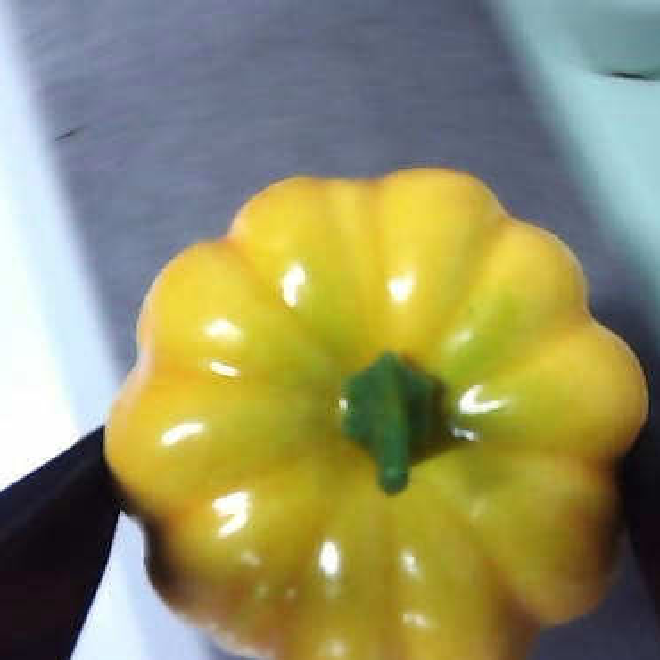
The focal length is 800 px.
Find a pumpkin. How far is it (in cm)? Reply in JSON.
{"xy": [380, 427], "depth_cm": 9.9}
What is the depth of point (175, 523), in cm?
10.4
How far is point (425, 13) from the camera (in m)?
0.267
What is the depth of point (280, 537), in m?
0.101
